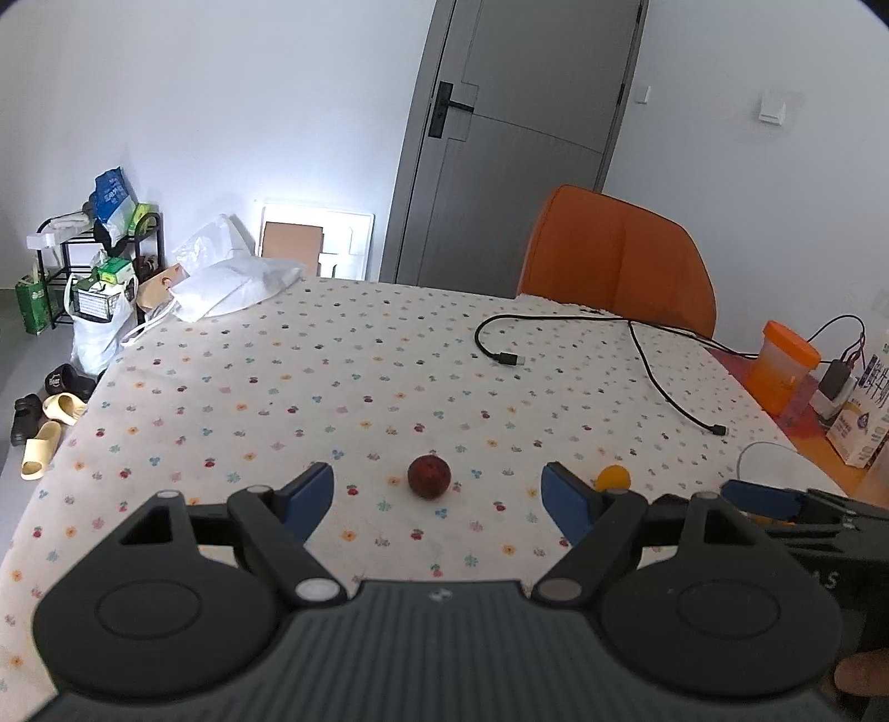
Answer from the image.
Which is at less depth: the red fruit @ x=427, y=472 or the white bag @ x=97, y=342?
the red fruit
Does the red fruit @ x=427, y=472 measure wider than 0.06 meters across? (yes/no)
no
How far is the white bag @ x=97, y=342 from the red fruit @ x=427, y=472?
156 centimeters
